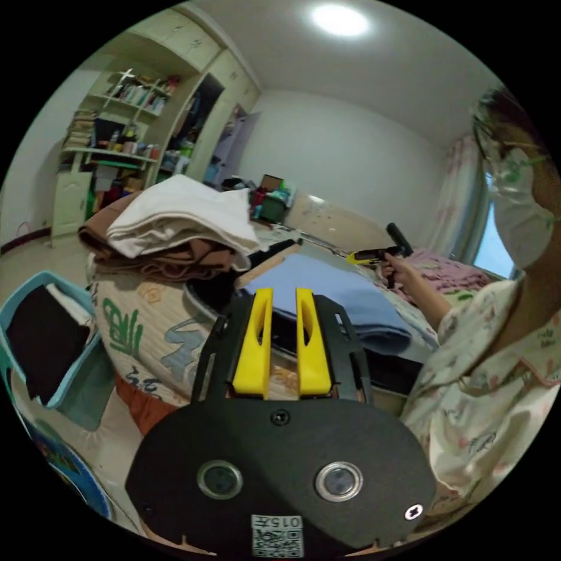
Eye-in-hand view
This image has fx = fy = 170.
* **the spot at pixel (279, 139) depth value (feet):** 6.3
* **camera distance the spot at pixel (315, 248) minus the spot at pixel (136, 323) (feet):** 3.8
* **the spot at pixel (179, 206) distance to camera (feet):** 0.6
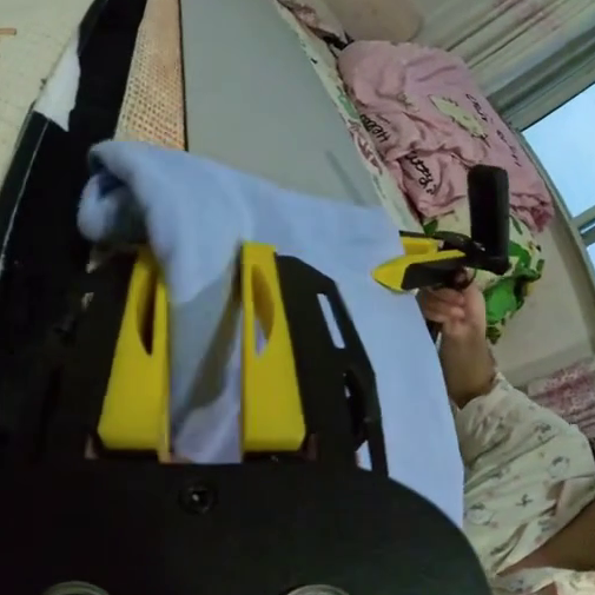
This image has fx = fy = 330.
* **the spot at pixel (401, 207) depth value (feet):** 2.5
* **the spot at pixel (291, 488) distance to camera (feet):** 0.2
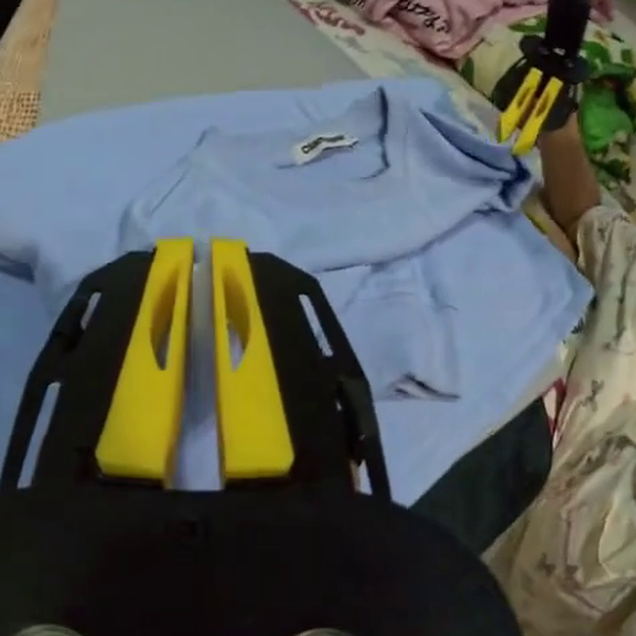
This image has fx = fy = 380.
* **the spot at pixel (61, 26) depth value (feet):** 0.9
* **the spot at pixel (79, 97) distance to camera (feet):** 0.7
